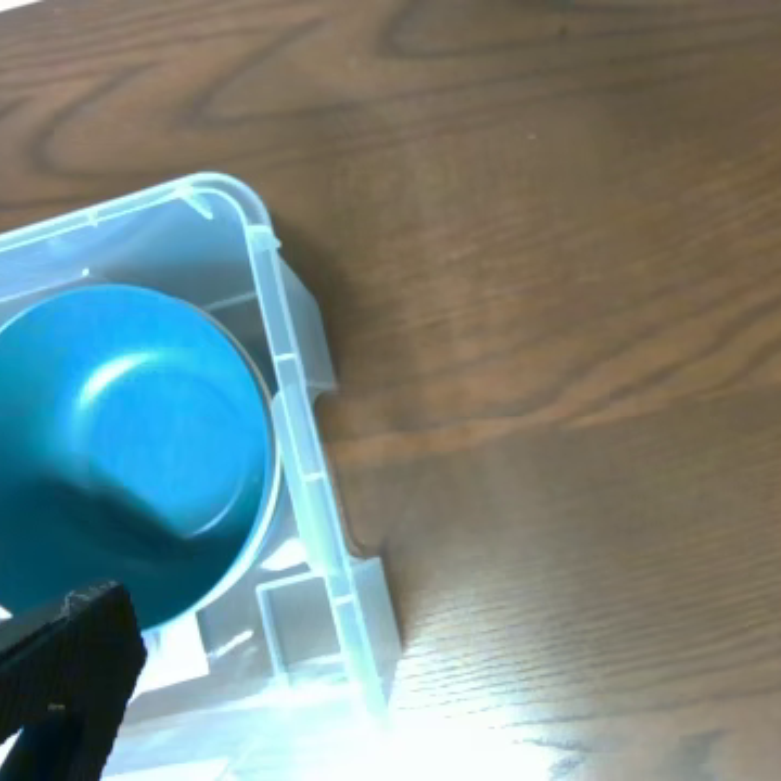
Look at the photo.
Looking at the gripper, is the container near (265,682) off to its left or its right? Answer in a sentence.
The lateral correction needed for the container near (265,682) is to the left.
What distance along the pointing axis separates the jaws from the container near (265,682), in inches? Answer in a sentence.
The gripper's remaining advance to be level with the container near (265,682) is 9.1 in.
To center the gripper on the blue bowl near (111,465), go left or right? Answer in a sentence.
Compared with the jaws, the blue bowl near (111,465) is off to the left.
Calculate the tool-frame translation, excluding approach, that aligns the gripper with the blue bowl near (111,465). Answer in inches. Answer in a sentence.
To line the gripper up with the blue bowl near (111,465) in its own frame, it should move 7.9 in to the left and 5.2 in down.
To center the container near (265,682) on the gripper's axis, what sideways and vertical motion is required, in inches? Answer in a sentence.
The sideways and vertical offset from the gripper's axis to the container near (265,682) is 4.7 in to the left and 10.2 in down.
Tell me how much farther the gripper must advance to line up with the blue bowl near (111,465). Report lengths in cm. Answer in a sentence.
Moving straight along its axis, the tool tip reaches the level of the blue bowl near (111,465) after 26.8 cm.
